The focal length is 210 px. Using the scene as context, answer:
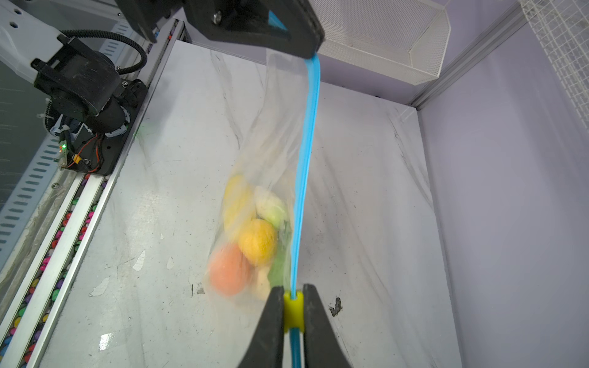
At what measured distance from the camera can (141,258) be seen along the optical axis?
0.342m

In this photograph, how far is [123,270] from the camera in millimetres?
331

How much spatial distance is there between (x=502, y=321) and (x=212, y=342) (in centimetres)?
52.8

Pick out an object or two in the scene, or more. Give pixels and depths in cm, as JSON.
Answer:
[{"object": "slider", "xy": [293, 310], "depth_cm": 8.2}]

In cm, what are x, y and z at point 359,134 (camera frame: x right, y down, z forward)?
(18.3, -10.9, 55.3)

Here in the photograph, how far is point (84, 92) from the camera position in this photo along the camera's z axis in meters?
0.289

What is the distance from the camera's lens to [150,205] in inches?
14.66

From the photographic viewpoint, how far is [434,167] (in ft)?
1.927

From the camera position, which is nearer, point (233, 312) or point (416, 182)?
point (233, 312)

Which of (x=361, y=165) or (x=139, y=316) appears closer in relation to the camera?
(x=139, y=316)

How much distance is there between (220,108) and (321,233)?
0.348 metres

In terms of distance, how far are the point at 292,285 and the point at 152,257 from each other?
0.356 metres

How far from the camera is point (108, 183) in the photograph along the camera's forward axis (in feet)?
1.212

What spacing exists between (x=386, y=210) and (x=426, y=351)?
0.265m

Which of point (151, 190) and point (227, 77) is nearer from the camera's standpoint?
point (151, 190)

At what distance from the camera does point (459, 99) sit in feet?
1.819

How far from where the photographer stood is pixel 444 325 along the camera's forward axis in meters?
0.431

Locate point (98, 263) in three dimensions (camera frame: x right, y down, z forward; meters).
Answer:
(-0.304, 0.128, 0.326)
